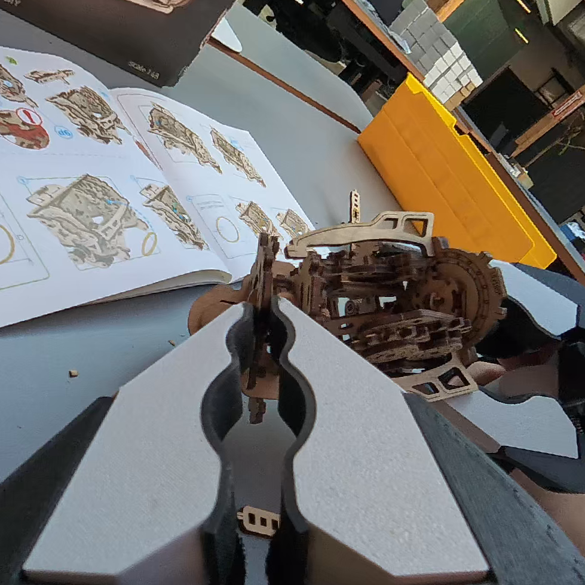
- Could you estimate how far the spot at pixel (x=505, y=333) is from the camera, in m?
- The spot at pixel (x=505, y=333) is at a depth of 0.245 m.
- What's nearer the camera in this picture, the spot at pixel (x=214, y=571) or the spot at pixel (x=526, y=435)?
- Between the spot at pixel (x=214, y=571) and the spot at pixel (x=526, y=435), the one that comes first in depth is the spot at pixel (x=214, y=571).
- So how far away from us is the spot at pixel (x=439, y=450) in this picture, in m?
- The camera is separated from the spot at pixel (x=439, y=450) by 0.081 m.
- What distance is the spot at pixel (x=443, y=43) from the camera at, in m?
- The z-distance from the camera to the spot at pixel (x=443, y=43) is 3.215 m.
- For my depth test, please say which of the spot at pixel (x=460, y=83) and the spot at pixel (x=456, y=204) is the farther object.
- Between the spot at pixel (x=460, y=83) and the spot at pixel (x=456, y=204), the one lying at greater depth is the spot at pixel (x=460, y=83).
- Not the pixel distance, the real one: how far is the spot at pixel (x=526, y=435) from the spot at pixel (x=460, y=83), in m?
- The real-world distance between the spot at pixel (x=526, y=435) and the spot at pixel (x=460, y=83) is approximately 3.778 m.
